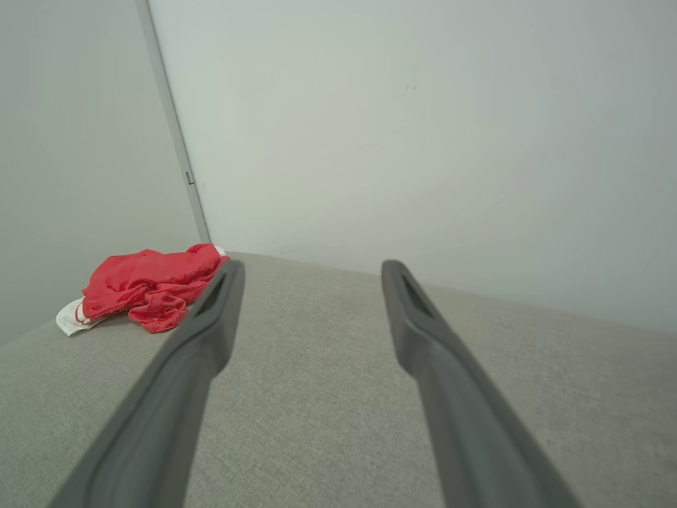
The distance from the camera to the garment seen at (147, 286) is 438 mm.
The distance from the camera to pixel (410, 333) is 82 mm.
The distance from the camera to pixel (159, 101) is 823 mm.
